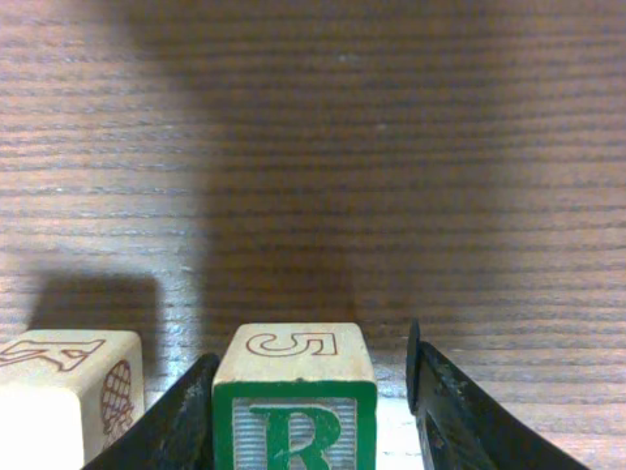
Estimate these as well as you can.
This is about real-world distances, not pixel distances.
The distance separating the spot at pixel <451, 319> and the spot at pixel <395, 154> is roughly 4.3 centimeters.
The estimated distance from the spot at pixel <381, 265> to the spot at pixel <260, 137> is 4.2 centimeters.
The spot at pixel <505, 213> and the spot at pixel <67, 246> are 10.6 centimeters apart.
Looking through the camera, the spot at pixel <562, 277> is about 10.4 centimeters away.
From where the picture was taken, the spot at pixel <505, 213> is about 10.2 centimeters away.
